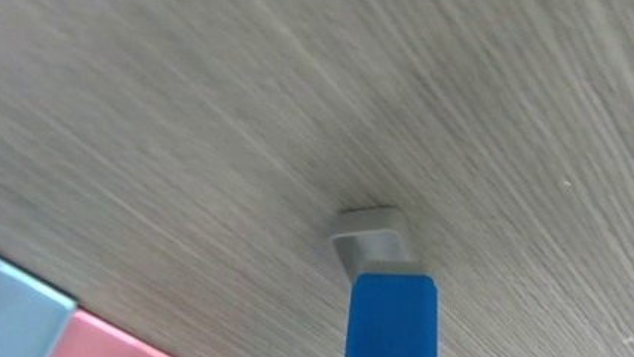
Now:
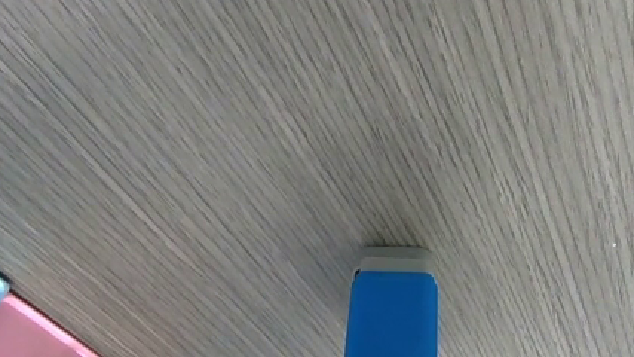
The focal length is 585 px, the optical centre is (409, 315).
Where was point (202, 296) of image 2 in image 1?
[225, 288]
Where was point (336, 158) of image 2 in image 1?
[293, 150]
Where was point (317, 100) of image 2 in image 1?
[260, 104]
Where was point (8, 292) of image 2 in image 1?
[76, 308]
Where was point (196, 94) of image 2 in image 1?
[165, 119]
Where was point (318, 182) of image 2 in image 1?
[285, 173]
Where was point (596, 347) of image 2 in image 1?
[586, 282]
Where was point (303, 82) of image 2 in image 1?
[245, 91]
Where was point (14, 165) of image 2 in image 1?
[50, 204]
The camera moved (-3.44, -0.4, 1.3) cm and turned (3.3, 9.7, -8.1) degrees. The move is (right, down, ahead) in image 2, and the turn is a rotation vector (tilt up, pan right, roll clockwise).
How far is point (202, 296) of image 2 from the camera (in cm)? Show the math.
Same point in image 1: (225, 288)
Lens distortion: small
Without the rotation = (225, 288) rotated by (-3.3, -9.7, 8.1) degrees = (114, 286)
Disparity in x = 114 − 202 = -88 px
Pixels from centre = 114 − 409 = -295 px
Depth = (focal length × move right − pixels from centre × move ahead) ÷ disparity = (585 × (-3.44) − (-295) × 1.3) ÷ (-88) = (-2012.4 − (-383.5)) ÷ (-88) = -1628.9 ÷ (-88) = 18.5 cm
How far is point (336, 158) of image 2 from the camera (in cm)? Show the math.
Same point in image 1: (293, 150)
Lens distortion: small
Without the rotation = (293, 150) rotated by (-3.3, -9.7, 8.1) degrees = (212, 157)
Disparity in x = 212 − 336 = -124 px
Pixels from centre = 212 − 409 = -197 px
Depth = (focal length × move right − pixels from centre × move ahead) ÷ disparity = (585 × (-3.44) − (-197) × 1.3) ÷ (-124) = (-2012.4 − (-256.1)) ÷ (-124) = -1756.3 ÷ (-124) = 14.2 cm
